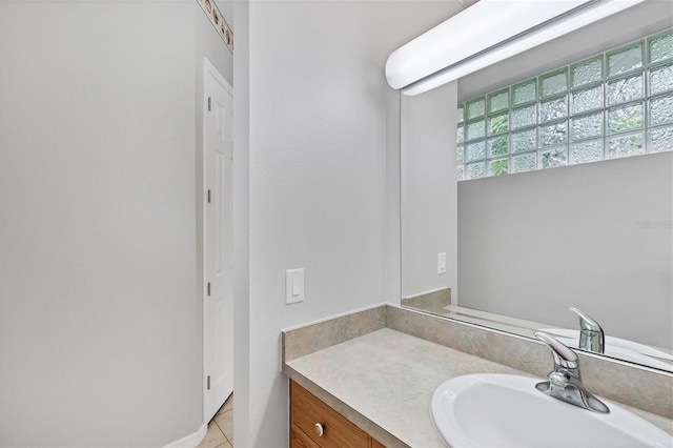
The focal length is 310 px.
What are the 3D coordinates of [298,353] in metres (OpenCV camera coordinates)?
(-0.13, 0.42, 1.03)

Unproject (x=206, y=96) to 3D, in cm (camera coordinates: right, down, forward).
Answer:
(-80, -78, 192)

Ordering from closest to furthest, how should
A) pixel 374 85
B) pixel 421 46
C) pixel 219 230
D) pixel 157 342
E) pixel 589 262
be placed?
1. pixel 589 262
2. pixel 421 46
3. pixel 374 85
4. pixel 157 342
5. pixel 219 230

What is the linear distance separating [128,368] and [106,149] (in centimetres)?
109

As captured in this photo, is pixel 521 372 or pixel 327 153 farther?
pixel 327 153

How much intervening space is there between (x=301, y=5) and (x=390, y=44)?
46 cm

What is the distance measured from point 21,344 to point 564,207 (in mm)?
2149

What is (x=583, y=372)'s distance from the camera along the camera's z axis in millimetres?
821

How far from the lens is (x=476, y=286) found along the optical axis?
1.12m

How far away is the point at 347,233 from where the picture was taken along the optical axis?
1.20m

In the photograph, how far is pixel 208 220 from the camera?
6.43 ft

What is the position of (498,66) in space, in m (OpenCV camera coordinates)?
(0.55, -0.53, 1.06)

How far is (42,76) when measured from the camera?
4.54 feet

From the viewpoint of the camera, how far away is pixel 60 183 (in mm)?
1425

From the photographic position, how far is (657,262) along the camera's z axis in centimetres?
77

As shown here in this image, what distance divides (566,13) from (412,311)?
3.41ft

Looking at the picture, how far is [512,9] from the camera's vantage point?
0.88m

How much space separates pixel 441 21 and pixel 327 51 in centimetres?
71

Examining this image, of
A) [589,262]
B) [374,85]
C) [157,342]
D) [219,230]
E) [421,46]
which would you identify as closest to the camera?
[589,262]

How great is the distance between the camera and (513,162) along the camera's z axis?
1.03 meters

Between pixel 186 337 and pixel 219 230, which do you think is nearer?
pixel 186 337

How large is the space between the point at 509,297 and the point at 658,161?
52 cm

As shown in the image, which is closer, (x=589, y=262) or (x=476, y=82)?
(x=589, y=262)
